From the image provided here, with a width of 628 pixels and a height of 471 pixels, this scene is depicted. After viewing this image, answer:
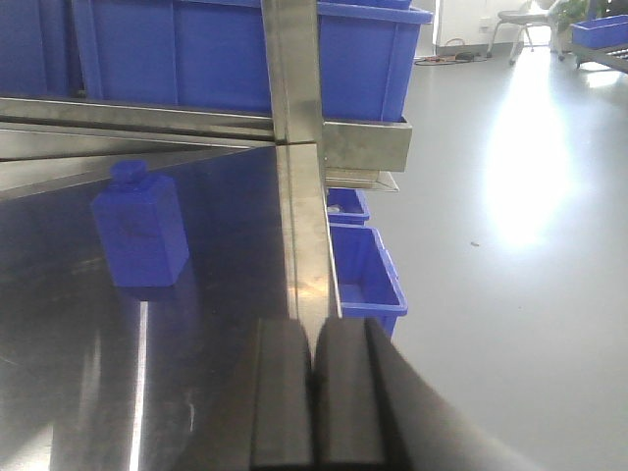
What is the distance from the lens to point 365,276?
1146mm

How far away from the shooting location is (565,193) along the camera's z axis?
2062 millimetres

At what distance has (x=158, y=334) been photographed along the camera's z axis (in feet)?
0.998

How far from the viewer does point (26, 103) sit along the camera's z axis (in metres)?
0.623

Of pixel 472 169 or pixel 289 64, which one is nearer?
pixel 289 64

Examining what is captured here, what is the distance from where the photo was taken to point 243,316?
1.030ft

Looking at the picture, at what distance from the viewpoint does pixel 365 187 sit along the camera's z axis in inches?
28.41

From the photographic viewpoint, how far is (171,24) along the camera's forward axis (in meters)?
0.609

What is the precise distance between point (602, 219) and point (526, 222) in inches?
11.30

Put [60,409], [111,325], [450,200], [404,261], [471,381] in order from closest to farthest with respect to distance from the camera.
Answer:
[60,409] < [111,325] < [471,381] < [404,261] < [450,200]

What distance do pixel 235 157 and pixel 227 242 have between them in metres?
0.216

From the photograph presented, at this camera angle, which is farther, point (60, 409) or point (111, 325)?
point (111, 325)

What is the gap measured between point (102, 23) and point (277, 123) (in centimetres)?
25.1

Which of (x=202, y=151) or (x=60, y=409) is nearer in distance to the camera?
(x=60, y=409)

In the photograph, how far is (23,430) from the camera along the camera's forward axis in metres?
0.244

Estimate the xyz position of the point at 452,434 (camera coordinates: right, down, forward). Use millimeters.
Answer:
(21, 32, 72)

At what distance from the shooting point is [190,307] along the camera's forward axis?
12.84 inches

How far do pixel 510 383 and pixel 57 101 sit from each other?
3.772ft

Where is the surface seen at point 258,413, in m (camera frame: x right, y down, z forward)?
(-0.009, 0.032, 0.080)

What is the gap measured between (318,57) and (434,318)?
1059 mm

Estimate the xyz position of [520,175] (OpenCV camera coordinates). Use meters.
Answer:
(0.962, -0.201, 2.254)

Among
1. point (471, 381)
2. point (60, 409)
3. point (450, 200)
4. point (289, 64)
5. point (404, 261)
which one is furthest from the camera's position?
point (450, 200)

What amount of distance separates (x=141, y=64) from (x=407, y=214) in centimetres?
151.7
